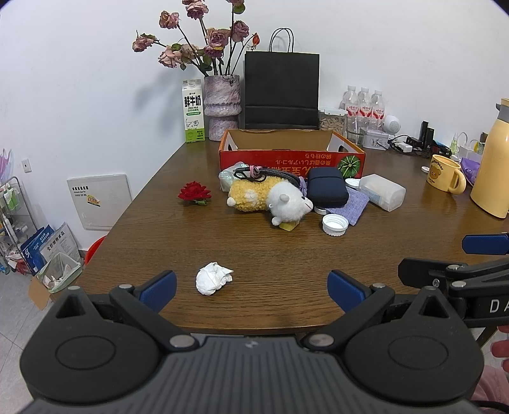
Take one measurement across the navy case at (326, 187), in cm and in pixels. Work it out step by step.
True span: about 7.3 cm
Endpoints: (306, 188), (346, 187)
Span in pixels = sqrt((346 - 306)^2 + (188 - 187)^2) = 40 px
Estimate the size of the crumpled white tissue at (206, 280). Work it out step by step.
True span: about 4.3 cm
Endpoints: (196, 288), (226, 267)
Span in pixels = sqrt((226 - 196)^2 + (288 - 267)^2) = 37 px
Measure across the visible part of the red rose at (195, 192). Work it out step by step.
True span: about 5.2 cm
Endpoints: (183, 187), (208, 198)
Span in pixels = sqrt((208 - 183)^2 + (198 - 187)^2) = 27 px
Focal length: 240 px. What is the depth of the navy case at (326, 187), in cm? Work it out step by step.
Depth = focal length * true span / span in pixels = 240 * 7.3 / 40 = 43.8 cm
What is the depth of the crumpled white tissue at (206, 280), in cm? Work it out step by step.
Depth = focal length * true span / span in pixels = 240 * 4.3 / 37 = 27.9 cm
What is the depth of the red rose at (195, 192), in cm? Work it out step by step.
Depth = focal length * true span / span in pixels = 240 * 5.2 / 27 = 46.2 cm
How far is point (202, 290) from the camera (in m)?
0.258
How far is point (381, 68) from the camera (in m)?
0.749
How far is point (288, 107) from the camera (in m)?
0.769
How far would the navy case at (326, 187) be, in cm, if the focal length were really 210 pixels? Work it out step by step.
Depth = focal length * true span / span in pixels = 210 * 7.3 / 40 = 38.3 cm
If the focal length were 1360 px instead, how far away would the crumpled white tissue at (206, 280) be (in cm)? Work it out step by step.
Depth = focal length * true span / span in pixels = 1360 * 4.3 / 37 = 158.1 cm
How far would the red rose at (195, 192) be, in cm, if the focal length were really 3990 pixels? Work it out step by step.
Depth = focal length * true span / span in pixels = 3990 * 5.2 / 27 = 768.4 cm
